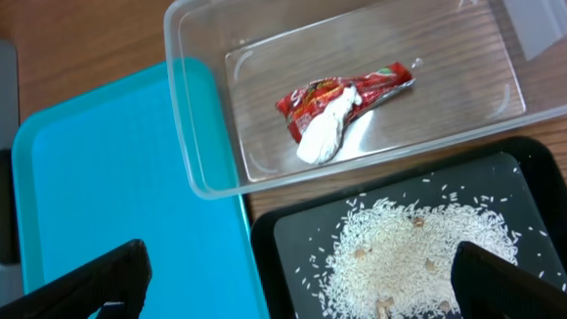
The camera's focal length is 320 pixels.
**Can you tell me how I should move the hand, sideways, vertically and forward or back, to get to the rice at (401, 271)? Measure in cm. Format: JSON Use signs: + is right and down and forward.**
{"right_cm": 9.7, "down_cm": 16.8, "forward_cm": 15.3}

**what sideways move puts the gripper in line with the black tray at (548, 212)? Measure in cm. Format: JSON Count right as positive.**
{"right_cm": 22.1}

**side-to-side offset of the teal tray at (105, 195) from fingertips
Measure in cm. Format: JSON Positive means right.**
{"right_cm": -24.5}

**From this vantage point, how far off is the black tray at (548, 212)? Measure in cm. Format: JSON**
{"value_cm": 27.9}

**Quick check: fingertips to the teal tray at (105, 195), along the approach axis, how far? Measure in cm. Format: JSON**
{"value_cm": 25.8}

